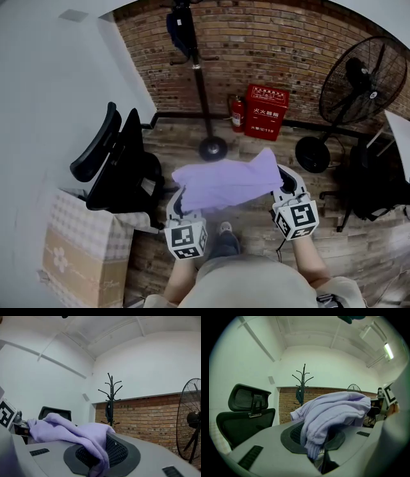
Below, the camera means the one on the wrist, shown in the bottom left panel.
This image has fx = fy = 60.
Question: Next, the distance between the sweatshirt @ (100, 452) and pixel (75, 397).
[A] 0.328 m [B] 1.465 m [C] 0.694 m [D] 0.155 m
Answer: B

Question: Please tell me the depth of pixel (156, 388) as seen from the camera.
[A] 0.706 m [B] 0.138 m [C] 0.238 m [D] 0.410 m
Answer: A

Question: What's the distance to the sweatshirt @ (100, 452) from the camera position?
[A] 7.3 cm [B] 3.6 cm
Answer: A

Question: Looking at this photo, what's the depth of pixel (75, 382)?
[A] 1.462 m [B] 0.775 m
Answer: A

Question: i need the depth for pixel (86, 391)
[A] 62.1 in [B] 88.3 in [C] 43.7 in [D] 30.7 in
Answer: A

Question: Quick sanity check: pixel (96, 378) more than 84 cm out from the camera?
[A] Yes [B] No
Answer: A

